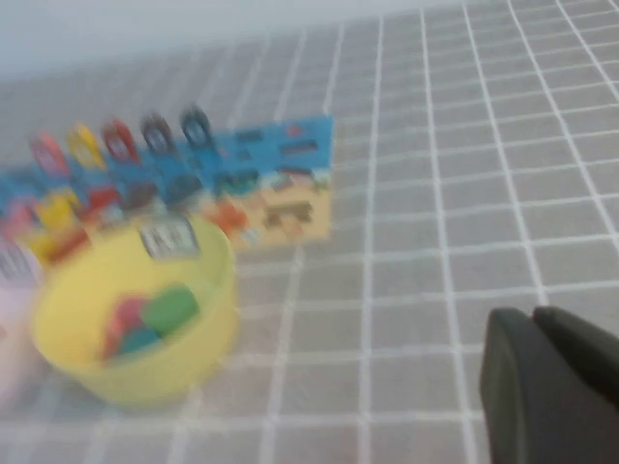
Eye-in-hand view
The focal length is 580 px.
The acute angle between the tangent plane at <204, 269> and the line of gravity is 23°.
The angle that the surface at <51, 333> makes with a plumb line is 15°.
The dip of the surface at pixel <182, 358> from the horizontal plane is 78°.
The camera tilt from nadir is 53°.
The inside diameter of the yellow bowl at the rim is 11.6 cm.
